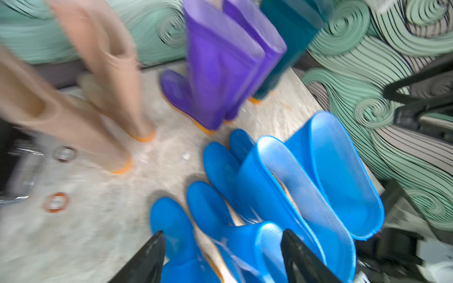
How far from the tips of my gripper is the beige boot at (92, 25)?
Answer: 306mm.
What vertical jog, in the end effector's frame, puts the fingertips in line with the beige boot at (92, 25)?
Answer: 128mm up.
